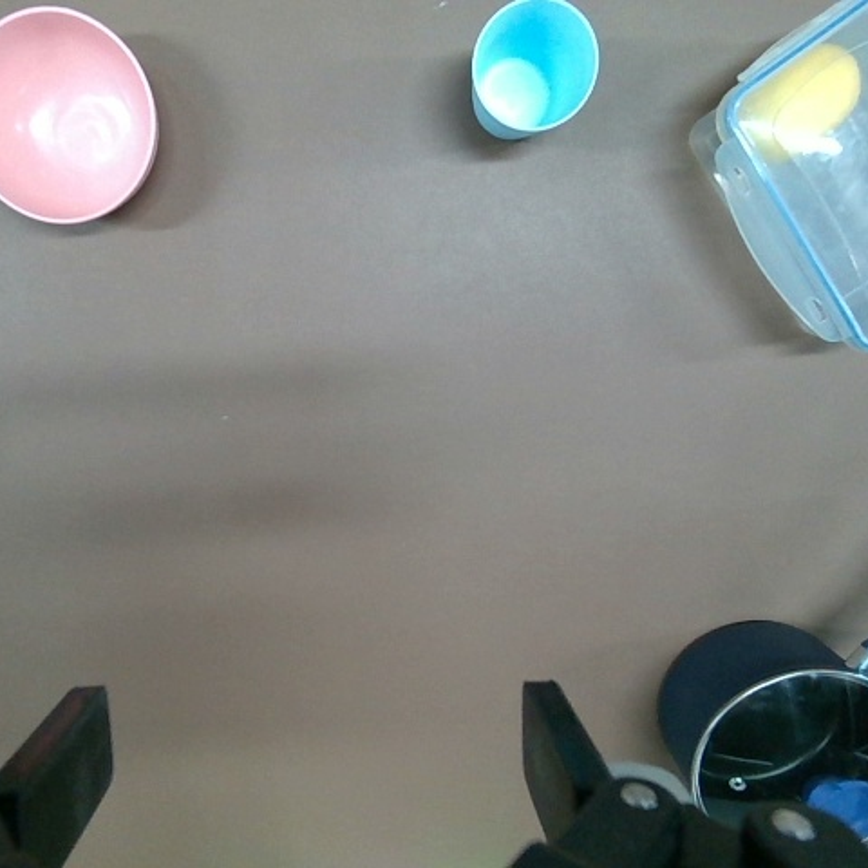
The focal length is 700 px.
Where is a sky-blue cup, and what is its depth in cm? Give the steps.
Position in the image: (536, 53)
Edge pixels: (472, 69), (597, 69)
Apparent size = 597 − 472 = 125 px
Actual size ≈ 8.2 cm
Depth = focal length × actual size / apparent size = 700 × 8.2 / 125 = 45.9 cm
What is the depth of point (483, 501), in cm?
56.6
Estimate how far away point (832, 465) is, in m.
0.548
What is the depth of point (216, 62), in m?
0.502
